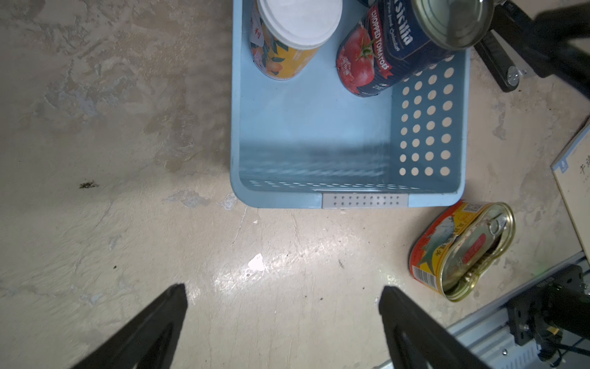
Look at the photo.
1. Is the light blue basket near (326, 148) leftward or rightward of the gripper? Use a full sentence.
The lateral correction needed for the light blue basket near (326, 148) is to the right.
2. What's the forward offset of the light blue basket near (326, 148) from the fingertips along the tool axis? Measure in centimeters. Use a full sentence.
Looking down the gripper's axis, the fingertips are behind the light blue basket near (326, 148) by 16.7 cm.
